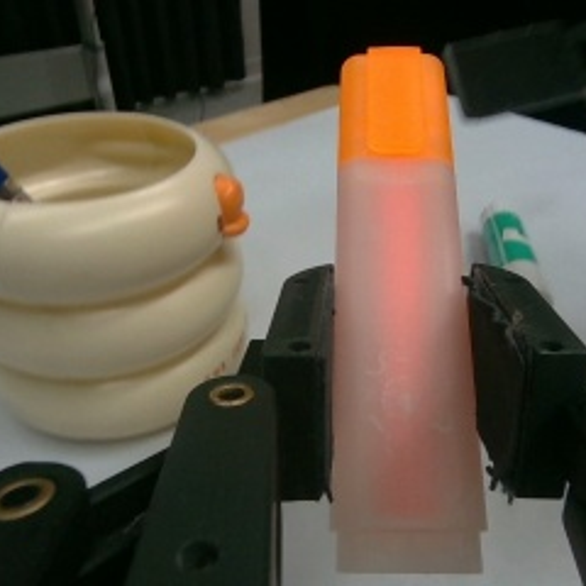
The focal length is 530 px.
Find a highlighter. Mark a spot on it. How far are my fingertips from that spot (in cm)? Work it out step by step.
Where the fingertips would meet: at (396, 328), depth: about 11.4 cm
Highlighter: at (406, 511), depth: about 7.9 cm
Forward = object depth - fingertip depth = 7.9 - 11.4 = -3.5 cm
Right of the fingertips: about -0.1 cm
Down from the fingertips: about 2.5 cm
Distance = sqrt(forward^2 + right^2 + down^2) = sqrt((-3.5)^2 + (-0.1)^2 + 2.5^2) = 4.3 cm
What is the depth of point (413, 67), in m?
0.110
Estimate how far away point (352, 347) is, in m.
0.087
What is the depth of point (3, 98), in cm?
146.5
